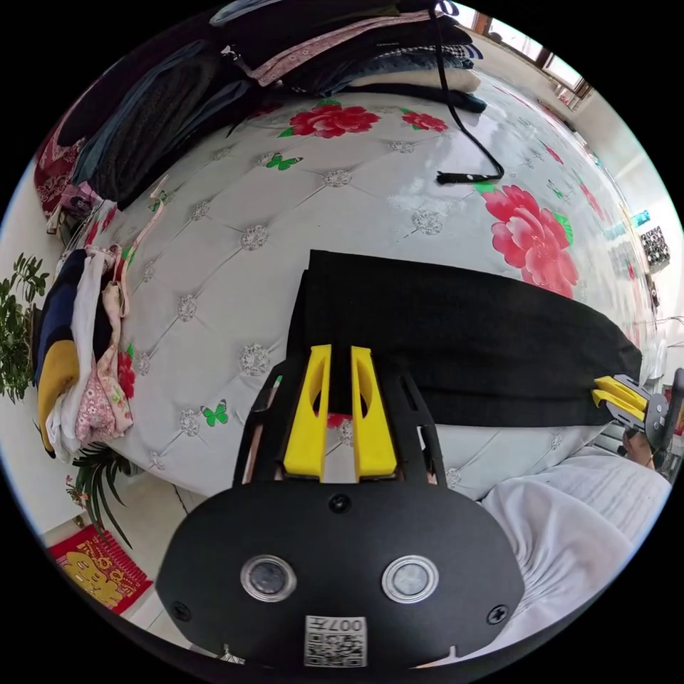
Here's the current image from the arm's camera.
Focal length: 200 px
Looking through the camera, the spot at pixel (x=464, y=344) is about 0.170 m away.
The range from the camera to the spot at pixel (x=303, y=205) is 0.189 m.
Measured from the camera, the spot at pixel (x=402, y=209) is 0.182 m away.
